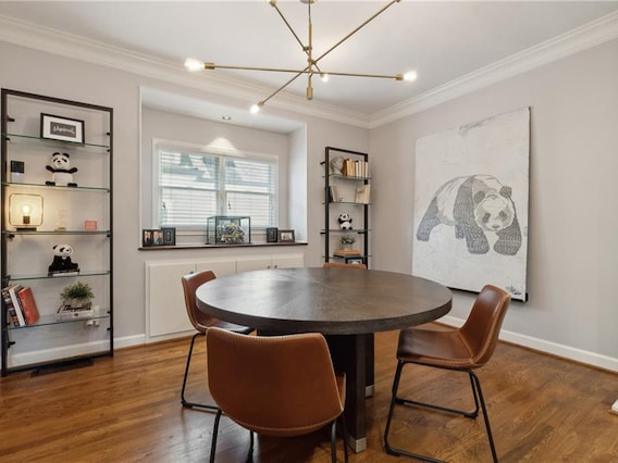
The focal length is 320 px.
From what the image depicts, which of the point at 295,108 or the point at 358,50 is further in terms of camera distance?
the point at 295,108

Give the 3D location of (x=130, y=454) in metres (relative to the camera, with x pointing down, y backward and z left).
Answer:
(1.11, -1.55, 0.89)

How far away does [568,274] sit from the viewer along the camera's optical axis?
2.85 m

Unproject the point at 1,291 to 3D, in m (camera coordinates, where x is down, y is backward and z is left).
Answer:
(0.45, -2.30, 2.30)

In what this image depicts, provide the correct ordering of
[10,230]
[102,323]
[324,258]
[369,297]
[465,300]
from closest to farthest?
[369,297] → [10,230] → [102,323] → [465,300] → [324,258]

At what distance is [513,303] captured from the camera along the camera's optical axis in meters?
3.23

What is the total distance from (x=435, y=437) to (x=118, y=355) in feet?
8.42

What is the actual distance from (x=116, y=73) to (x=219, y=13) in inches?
47.6

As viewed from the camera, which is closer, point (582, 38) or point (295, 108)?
point (582, 38)

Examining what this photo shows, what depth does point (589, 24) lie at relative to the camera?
2639mm

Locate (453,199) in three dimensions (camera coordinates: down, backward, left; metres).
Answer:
(-0.36, -3.63, -1.60)

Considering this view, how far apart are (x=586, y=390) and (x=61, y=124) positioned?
4.45 metres

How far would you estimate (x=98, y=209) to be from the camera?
111 inches

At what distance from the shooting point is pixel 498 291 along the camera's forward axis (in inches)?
69.0

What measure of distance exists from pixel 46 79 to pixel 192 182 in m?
1.68

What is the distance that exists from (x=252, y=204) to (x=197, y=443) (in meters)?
3.11

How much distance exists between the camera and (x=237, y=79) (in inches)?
136

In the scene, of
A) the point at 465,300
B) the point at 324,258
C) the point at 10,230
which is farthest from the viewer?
the point at 324,258

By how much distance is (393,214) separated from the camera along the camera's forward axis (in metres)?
4.42

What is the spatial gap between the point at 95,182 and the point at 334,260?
115 inches

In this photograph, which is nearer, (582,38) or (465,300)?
(582,38)

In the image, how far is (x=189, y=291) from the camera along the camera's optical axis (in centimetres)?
204

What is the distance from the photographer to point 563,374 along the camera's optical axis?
258 centimetres
